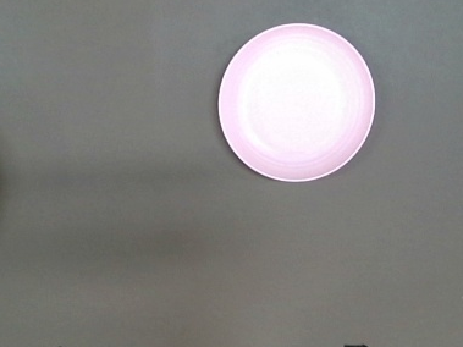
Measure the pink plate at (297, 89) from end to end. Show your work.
Real size ≈ 19.6 cm
Edges: (296, 25), (296, 181)
Size in the image = 181 - 25 = 156 px
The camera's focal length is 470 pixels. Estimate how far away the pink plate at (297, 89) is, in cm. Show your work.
Distance from the camera = focal length * real size / size in the image = 470 * 19.6 / 156 = 59.1 cm
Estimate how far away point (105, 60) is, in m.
0.610
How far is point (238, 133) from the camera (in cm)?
60.9
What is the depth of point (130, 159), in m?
0.634
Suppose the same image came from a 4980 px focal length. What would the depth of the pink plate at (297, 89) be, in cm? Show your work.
Distance from the camera = focal length * real size / size in the image = 4980 * 19.6 / 156 = 625.7 cm
